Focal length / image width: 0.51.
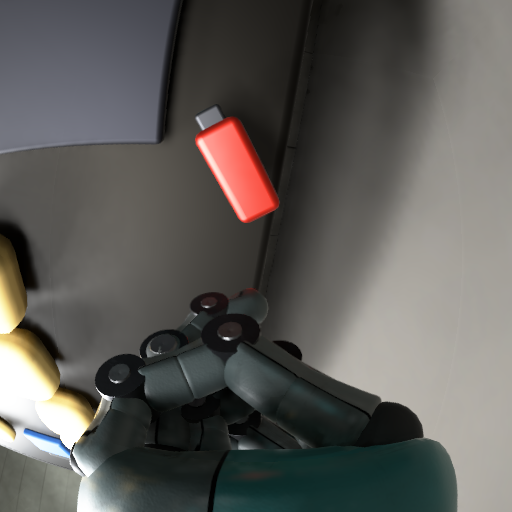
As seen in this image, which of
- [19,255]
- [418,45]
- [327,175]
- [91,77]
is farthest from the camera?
[327,175]

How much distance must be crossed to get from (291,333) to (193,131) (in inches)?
33.10

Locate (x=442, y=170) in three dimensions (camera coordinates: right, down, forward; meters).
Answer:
(0.277, -0.127, 0.307)

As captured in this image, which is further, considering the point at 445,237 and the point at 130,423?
the point at 445,237

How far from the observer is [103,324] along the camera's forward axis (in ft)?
1.06

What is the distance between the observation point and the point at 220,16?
16.1cm

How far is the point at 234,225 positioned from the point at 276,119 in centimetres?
11.6

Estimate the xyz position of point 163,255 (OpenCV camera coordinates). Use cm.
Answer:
(-10.3, -0.1, 28.0)

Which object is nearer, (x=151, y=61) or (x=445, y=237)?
(x=151, y=61)

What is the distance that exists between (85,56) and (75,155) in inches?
3.91

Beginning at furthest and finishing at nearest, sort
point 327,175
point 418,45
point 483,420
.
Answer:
point 327,175 → point 418,45 → point 483,420

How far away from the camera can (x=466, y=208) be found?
0.27 metres

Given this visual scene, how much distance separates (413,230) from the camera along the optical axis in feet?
1.23

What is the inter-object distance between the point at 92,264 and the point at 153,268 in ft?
0.26

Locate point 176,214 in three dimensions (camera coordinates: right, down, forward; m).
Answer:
(-0.081, -0.042, 0.257)

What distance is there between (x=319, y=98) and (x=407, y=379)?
2.730 ft

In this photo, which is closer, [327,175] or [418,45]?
[418,45]

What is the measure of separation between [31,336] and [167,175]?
13.40 inches

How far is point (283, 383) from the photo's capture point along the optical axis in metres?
0.05

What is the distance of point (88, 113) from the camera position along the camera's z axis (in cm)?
17.4

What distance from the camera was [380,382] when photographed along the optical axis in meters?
0.42

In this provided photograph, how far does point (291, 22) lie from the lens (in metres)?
0.17

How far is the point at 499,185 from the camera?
8.30 inches
